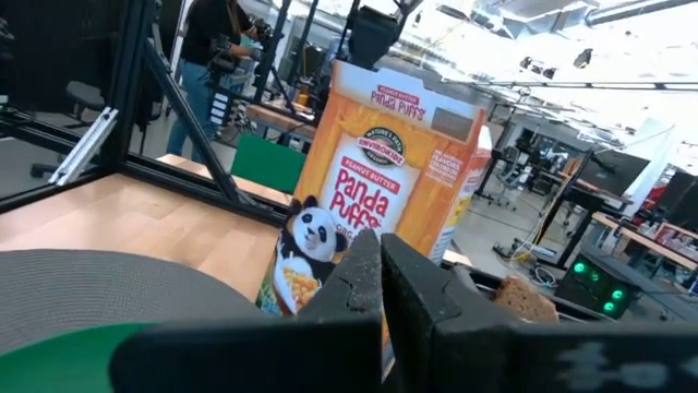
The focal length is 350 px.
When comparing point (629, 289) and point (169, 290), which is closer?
point (169, 290)

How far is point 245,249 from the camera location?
539mm

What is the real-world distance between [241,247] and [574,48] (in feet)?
16.706

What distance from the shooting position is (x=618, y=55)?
4120 millimetres

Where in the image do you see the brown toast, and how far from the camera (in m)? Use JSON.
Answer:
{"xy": [525, 294], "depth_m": 0.312}

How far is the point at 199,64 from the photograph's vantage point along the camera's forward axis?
199.5 cm

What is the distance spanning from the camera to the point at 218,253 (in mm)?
500

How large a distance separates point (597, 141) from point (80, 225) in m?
5.248

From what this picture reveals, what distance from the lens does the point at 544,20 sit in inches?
165.86

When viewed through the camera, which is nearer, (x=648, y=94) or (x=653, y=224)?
(x=653, y=224)

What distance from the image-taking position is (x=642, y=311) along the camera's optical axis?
2697 mm

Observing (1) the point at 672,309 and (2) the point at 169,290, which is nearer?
(2) the point at 169,290

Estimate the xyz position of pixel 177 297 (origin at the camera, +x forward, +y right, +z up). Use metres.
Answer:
(0.378, -0.183, -0.111)

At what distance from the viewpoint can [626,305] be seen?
258.7 cm

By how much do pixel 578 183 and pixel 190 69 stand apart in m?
3.555

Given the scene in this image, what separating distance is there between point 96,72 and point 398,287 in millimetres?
2333

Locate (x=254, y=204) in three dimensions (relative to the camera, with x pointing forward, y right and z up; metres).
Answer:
(0.650, -0.171, -0.019)

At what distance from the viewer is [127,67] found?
56.9cm
